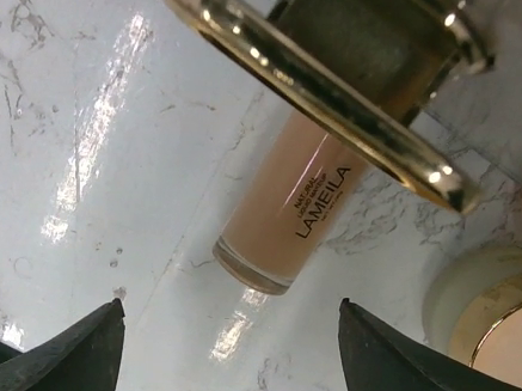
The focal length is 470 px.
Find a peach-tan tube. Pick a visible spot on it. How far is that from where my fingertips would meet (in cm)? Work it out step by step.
Where the fingertips would meet: at (230, 315), depth ~ 14.9 cm
Peach-tan tube: at (308, 173), depth ~ 14.8 cm
Forward = object depth - fingertip depth = 14.8 - 14.9 = -0.1 cm
Right of the fingertips ~ 2.5 cm
Down from the fingertips ~ -4.5 cm
Total distance = sqrt(forward**2 + right**2 + down**2) = sqrt((-0.1)**2 + 2.5**2 + (-4.5)**2) = 5.1 cm
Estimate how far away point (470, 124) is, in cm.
16.7
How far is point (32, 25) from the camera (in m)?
0.166
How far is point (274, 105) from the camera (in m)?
0.170
